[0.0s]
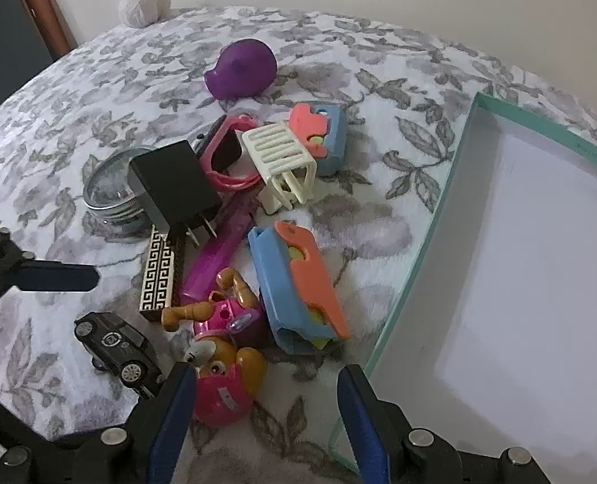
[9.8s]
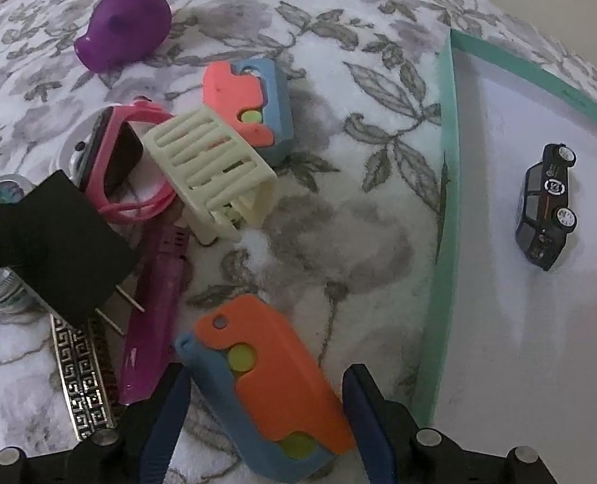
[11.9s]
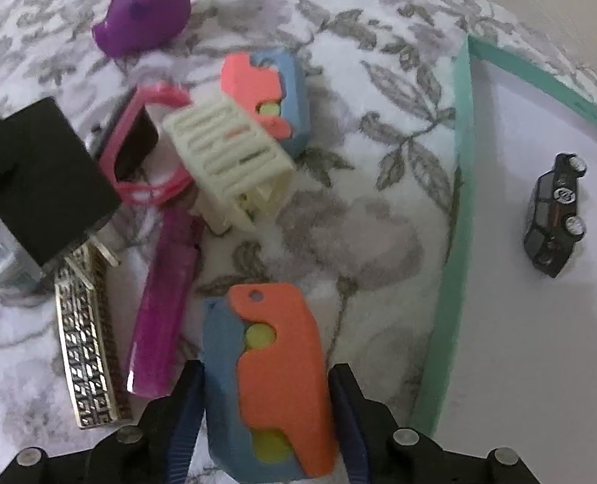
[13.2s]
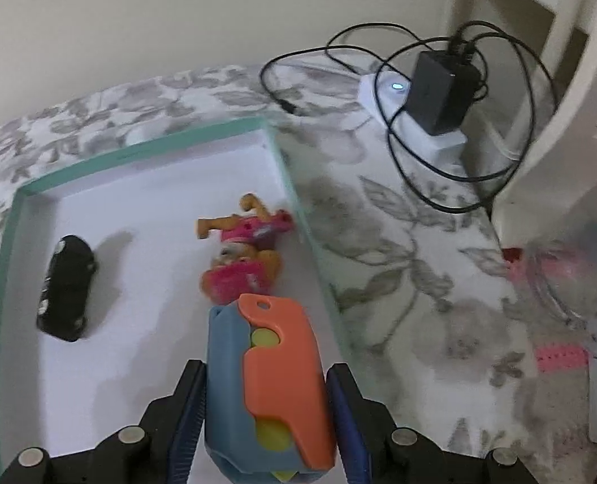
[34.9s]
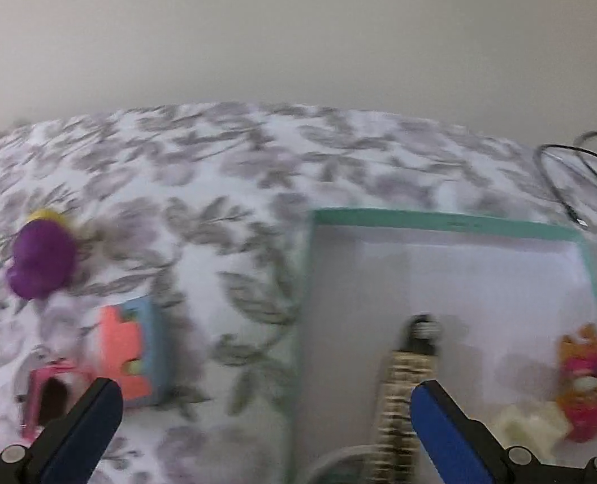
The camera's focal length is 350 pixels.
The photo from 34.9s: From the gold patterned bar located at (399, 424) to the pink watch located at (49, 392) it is 8 inches.
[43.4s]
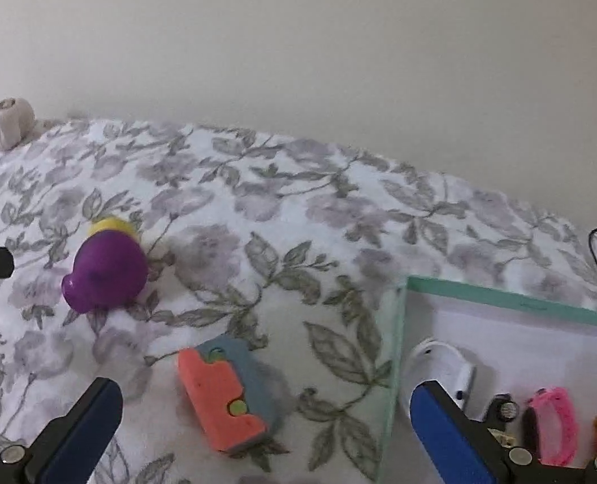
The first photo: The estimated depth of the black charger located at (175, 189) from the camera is 8 inches.
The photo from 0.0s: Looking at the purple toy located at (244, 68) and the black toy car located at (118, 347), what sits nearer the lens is the black toy car.
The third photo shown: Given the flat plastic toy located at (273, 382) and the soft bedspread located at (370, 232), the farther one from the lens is the soft bedspread.
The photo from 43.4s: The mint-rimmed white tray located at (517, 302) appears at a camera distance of 9 inches.
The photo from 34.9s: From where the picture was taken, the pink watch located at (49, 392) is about 6 inches away.
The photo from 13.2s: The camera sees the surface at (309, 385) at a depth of 4 inches.
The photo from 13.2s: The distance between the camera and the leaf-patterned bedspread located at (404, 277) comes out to 9 inches.
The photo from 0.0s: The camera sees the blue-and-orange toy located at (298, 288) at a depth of 6 inches.
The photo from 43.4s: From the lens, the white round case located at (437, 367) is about 8 inches away.
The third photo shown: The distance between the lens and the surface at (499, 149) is 7 inches.
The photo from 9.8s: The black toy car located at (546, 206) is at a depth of 5 inches.
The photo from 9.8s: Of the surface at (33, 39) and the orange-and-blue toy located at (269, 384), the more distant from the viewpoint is the surface at (33, 39).
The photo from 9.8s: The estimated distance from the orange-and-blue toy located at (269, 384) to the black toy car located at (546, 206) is 6 inches.
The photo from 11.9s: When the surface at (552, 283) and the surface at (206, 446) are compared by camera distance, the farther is the surface at (552, 283).
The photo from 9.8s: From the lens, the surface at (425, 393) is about 4 inches away.
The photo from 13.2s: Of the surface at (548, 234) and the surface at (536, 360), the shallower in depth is the surface at (536, 360).
